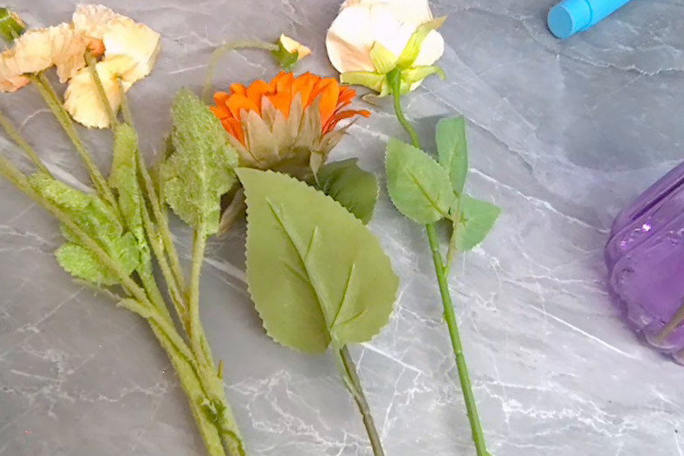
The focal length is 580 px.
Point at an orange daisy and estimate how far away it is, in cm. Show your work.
Position in the image: (286, 117)
Opposite edges: (214, 104), (343, 134)
Apparent span = √((343 - 214)² + (134 - 104)²) = 132 px
Actual span ≈ 6.9 cm
Depth = focal length · actual span / apparent span = 580 · 6.9 / 132 = 30.3 cm
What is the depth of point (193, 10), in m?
0.412
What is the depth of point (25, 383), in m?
0.273
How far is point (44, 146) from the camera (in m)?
0.336
